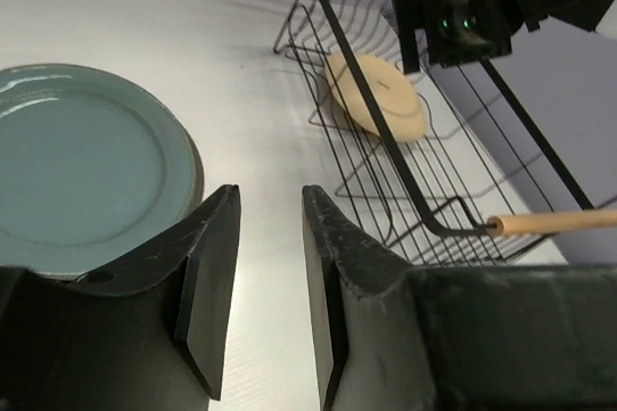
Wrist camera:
Q1. Please estimate the fingertips' distance from the rack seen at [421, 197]. No need to be exact. Write numbers in words.
A1. Thirty-two centimetres.

Q2. Fingertips to the teal plate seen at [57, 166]: how far? No need to be exact. Write numbers in words.
A2. Thirty-one centimetres.

